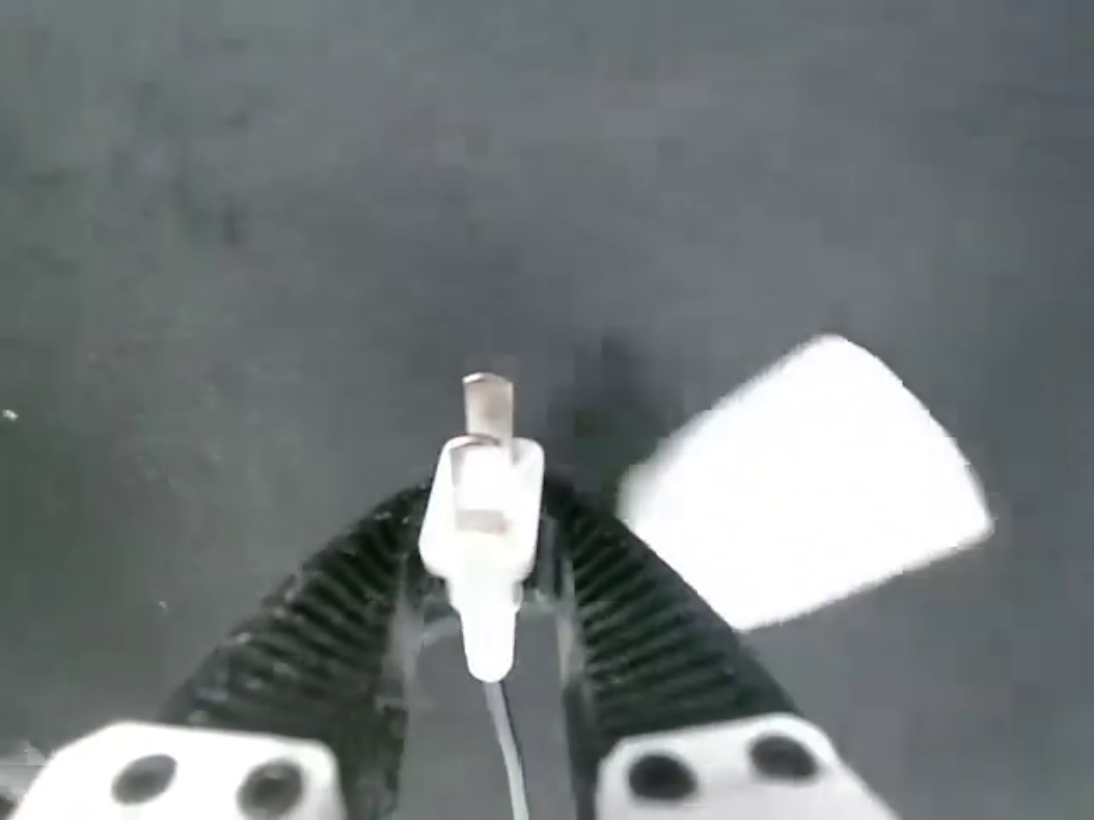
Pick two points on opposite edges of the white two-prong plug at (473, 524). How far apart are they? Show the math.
Actual size ≈ 1.7 cm
Edge pixels: (427, 515), (537, 538)
Size in pixels = √((537 - 427)² + (538 - 515)²) = 112 px
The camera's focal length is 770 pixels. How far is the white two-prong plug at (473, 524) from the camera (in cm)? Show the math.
Distance = focal length × actual size / size in pixels = 770 × 1.7 / 112 = 11.7 cm
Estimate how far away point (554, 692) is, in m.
0.184
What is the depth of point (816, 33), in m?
0.098
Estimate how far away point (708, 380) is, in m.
0.130
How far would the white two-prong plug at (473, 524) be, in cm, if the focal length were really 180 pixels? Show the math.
Distance = focal length × actual size / size in pixels = 180 × 1.7 / 112 = 2.7 cm
